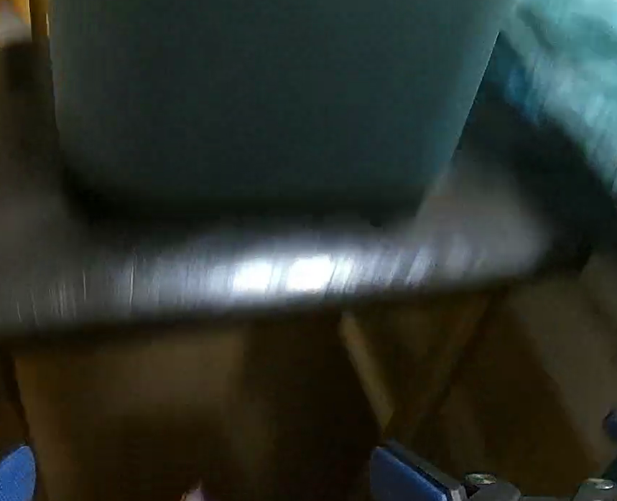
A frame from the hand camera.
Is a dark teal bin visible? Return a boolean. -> true
